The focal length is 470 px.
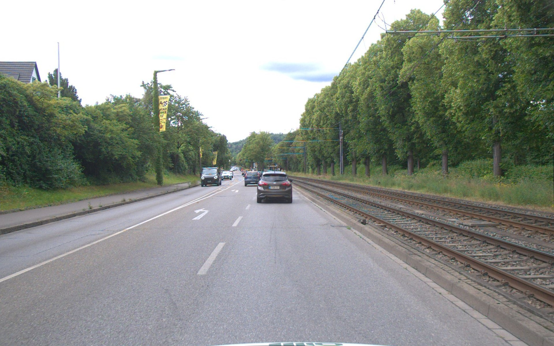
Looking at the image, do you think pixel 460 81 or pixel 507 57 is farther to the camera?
pixel 460 81

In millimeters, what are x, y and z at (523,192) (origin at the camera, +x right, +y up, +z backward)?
(9695, -851, -18651)

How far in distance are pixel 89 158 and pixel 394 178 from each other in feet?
81.9

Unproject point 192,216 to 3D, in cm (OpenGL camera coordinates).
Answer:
(-301, -151, -1581)

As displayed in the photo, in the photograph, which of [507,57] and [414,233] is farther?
[507,57]

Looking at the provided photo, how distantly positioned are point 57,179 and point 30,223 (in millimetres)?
12843

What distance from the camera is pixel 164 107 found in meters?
45.9

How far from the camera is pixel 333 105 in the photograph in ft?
221

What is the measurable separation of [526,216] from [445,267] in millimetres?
10381

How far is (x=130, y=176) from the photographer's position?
4161cm

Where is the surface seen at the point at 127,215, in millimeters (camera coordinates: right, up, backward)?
(-5768, -1633, -17431)

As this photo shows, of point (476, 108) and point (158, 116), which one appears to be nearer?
point (476, 108)

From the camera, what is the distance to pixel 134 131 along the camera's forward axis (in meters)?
35.5

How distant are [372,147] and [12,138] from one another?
36.4m

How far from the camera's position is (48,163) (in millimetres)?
24284

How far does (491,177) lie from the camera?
27.2m

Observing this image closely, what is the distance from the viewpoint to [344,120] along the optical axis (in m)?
65.5

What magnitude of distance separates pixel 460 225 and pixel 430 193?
51.7ft

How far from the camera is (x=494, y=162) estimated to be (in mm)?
27459

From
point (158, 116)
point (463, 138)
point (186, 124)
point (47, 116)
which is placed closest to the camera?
point (47, 116)

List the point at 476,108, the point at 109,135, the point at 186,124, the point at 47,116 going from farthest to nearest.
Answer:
1. the point at 186,124
2. the point at 109,135
3. the point at 476,108
4. the point at 47,116

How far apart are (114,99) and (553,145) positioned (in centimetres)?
3275

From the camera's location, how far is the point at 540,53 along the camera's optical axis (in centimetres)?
1966
